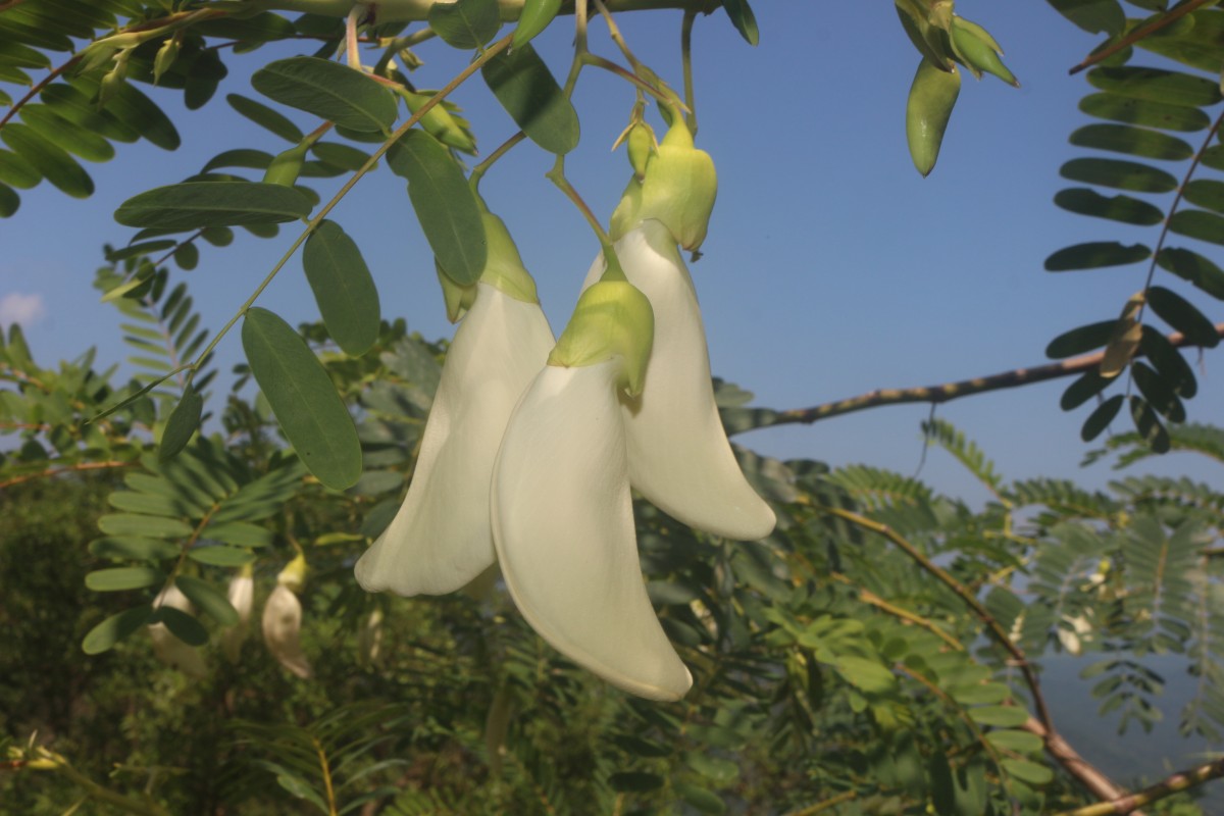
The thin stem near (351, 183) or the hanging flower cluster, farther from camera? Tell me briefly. The thin stem is farther.
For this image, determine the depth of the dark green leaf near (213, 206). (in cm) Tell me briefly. Approximately 25.4 cm.
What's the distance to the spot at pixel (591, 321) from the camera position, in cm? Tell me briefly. The camera is 22.8 cm from the spot at pixel (591, 321).
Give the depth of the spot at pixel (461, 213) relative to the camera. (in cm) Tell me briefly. Depth: 26.2 cm.
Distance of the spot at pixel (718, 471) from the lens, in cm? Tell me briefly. Around 24.2 cm.
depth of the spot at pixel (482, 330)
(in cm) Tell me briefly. That's 25.3 cm.
